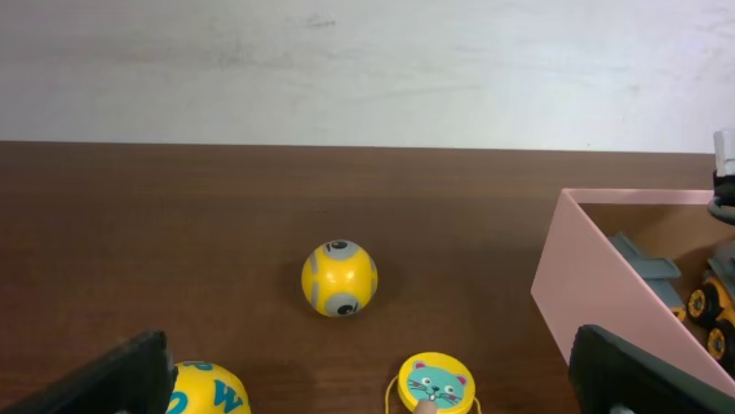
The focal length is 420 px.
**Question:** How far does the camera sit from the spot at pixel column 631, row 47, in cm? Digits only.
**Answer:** 56.1

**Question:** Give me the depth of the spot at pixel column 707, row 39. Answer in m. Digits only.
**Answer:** 0.559

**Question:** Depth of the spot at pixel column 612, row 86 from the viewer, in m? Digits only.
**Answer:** 0.589

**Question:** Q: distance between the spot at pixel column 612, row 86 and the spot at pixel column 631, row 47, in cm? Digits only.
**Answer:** 5.4

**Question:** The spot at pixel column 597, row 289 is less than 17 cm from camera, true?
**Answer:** No.

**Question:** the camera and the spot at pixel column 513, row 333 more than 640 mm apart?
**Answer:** No.

